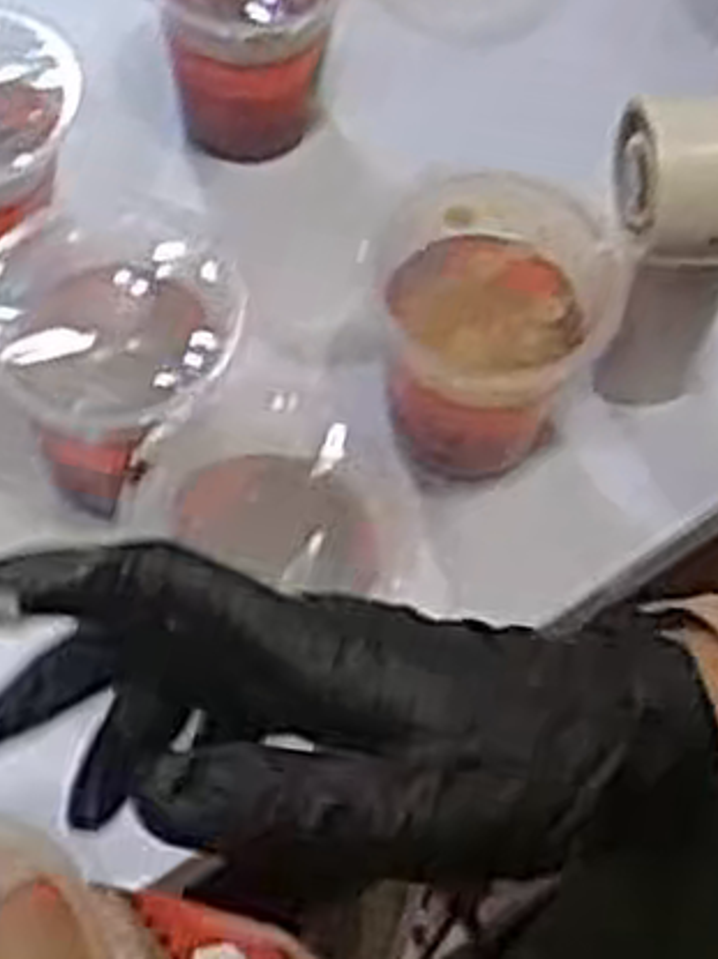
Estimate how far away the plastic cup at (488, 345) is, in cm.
65.2
